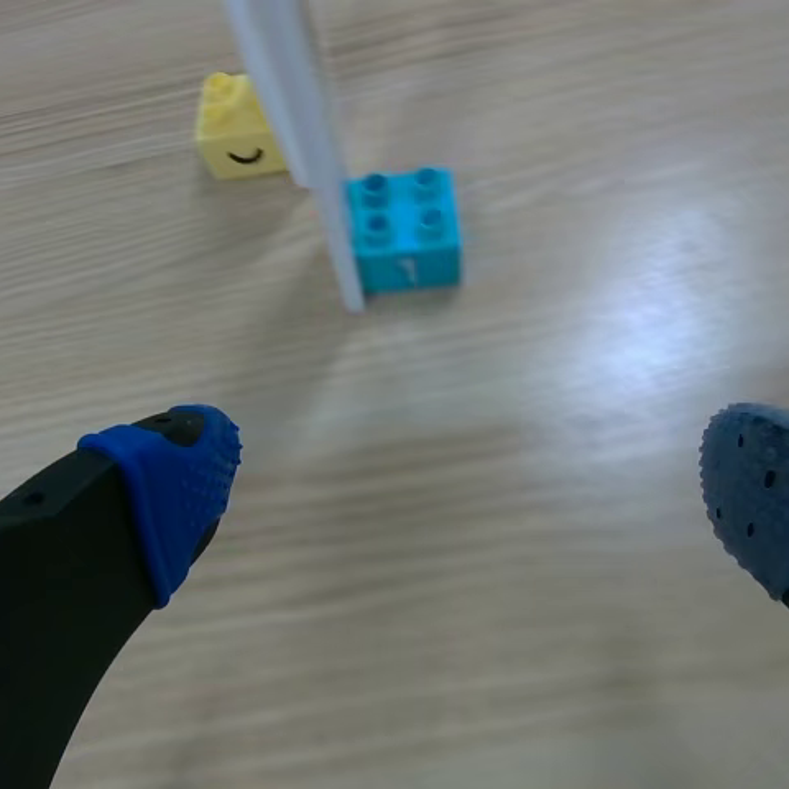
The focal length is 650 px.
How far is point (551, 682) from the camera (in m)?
0.159
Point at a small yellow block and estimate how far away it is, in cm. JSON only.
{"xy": [234, 135], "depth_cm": 22.7}
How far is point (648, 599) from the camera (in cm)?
16.4
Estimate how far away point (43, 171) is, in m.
0.261
